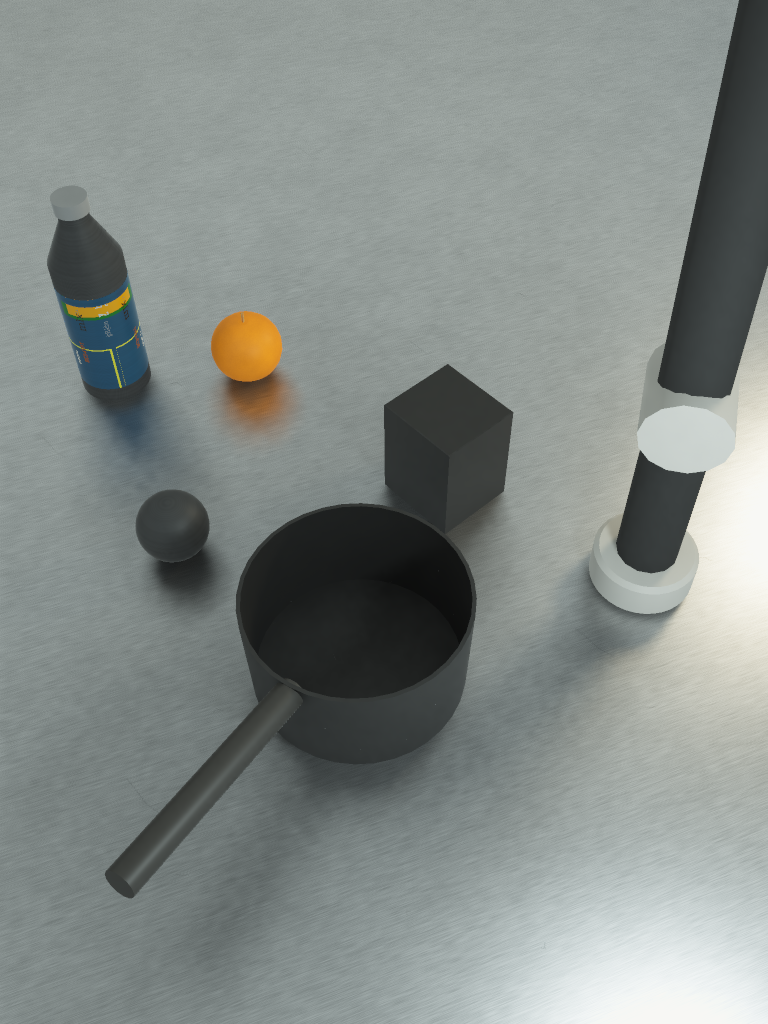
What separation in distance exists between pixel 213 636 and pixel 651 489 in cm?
35.5

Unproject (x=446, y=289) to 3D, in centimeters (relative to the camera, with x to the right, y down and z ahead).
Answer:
(6.4, -22.9, 113.2)

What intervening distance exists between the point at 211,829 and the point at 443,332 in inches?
21.40

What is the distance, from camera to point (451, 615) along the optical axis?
0.858m

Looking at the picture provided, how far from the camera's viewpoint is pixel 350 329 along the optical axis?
1.094m

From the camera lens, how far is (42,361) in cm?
106.9

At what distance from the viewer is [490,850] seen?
758 mm

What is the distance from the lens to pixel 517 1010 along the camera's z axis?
692 mm

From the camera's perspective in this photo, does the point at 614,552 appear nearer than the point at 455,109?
Yes

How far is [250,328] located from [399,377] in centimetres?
14.9

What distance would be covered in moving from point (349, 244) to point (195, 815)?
27.72 inches

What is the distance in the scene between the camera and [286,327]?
43.19 inches

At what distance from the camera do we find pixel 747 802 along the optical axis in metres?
0.778

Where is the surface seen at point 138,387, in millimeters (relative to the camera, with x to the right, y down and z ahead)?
(-231, -117, 1036)

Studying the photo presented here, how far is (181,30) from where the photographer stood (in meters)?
1.471

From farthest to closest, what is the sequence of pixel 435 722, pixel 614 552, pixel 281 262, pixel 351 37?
pixel 351 37 → pixel 281 262 → pixel 614 552 → pixel 435 722

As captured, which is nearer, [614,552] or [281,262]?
[614,552]
